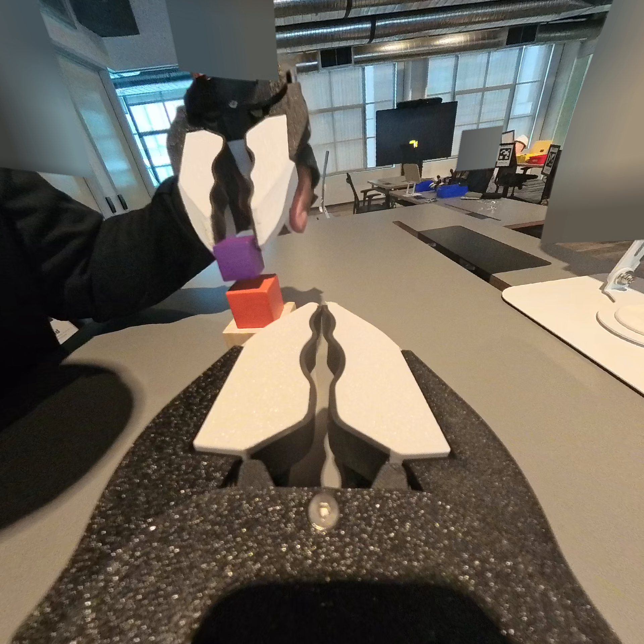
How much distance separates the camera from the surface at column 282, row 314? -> ~178mm
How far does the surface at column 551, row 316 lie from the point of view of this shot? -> ~283mm
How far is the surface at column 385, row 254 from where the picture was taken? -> ~502mm
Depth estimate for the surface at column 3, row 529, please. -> ~170mm
